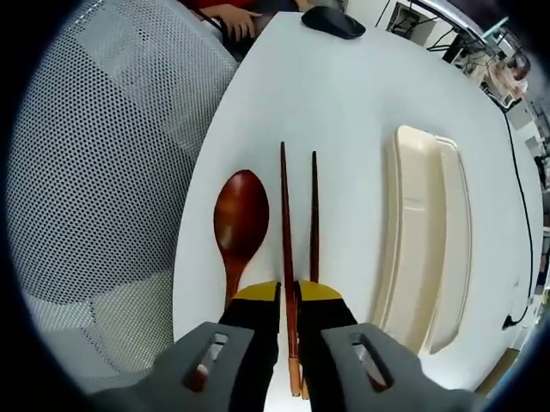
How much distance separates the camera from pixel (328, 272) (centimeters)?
About 12.1 centimeters
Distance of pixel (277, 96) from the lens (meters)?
About 0.152 meters
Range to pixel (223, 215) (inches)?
About 4.8 inches
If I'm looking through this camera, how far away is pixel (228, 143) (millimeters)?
About 145 millimeters
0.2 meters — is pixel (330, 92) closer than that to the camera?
Yes
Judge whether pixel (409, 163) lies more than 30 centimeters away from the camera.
No
